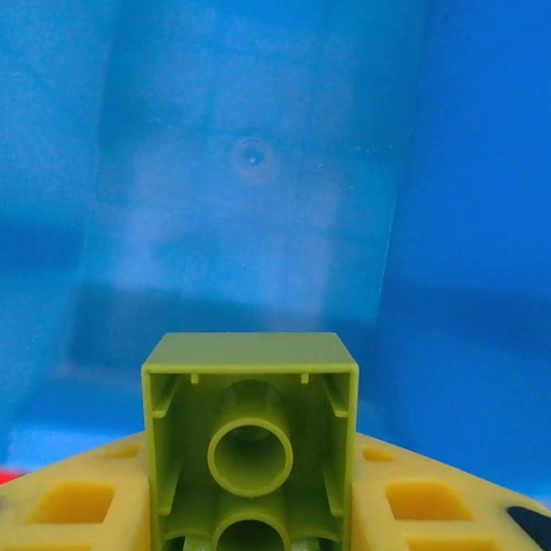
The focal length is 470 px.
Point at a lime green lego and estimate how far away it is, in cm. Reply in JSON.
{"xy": [252, 410], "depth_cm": 6.9}
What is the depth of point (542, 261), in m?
0.111
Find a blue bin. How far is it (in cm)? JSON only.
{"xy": [97, 176], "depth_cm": 18.1}
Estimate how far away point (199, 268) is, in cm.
19.0
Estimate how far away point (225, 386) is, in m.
0.077
